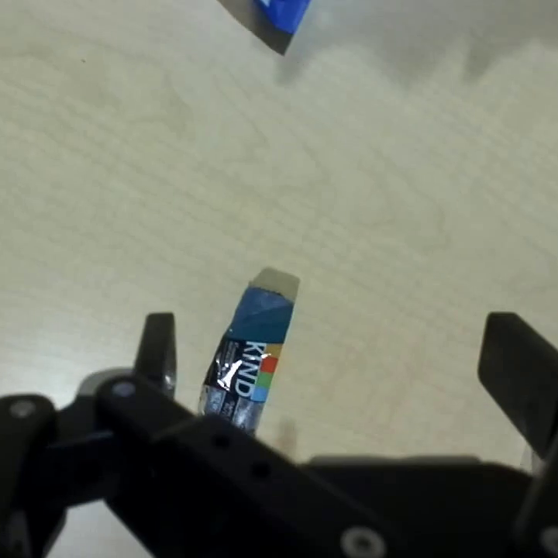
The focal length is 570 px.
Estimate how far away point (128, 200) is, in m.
0.323
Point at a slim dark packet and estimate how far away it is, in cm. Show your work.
Location: (254, 353)
Opposite edges: (223, 336), (279, 356)
Size in pixels = sqrt((279 - 223)^2 + (356 - 336)^2) = 59 px
True size: about 3.4 cm
Depth = focal length * true size / size in pixels = 570 * 3.4 / 59 = 32.8 cm
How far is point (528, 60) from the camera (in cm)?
31.4
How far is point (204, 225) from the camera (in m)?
0.328
